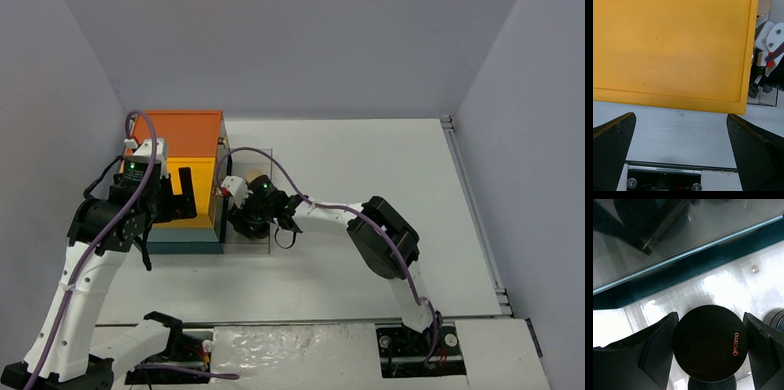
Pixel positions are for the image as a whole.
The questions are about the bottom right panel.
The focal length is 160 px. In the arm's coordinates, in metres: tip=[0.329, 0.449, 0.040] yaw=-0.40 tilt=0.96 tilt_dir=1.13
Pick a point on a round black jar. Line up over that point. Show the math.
Round black jar: pixel (710, 344)
Spot straight below the gripper: (710, 315)
Offset right in the image: about -0.001 m
Offset up in the image: about -0.018 m
Image right, in the arm's axes = (cos(yaw), sin(yaw)) = (cos(-0.40), sin(-0.40)) = (0.921, -0.389)
Image up, in the arm's axes = (-sin(yaw), cos(yaw)) = (0.389, 0.921)
Move = offset right * image right + offset up * image up = -0.001 * (0.921, -0.389) + (-0.018) * (0.389, 0.921) = (-0.008, -0.016) m
Goal = tip + move = (0.329, 0.449) + (-0.008, -0.016) = (0.321, 0.433) m
Distance to move = sqrt((-0.008)^2 + (-0.016)^2) = 0.018 m
Lined up already (within 0.02 m)? 0.018 < 0.02, so yes
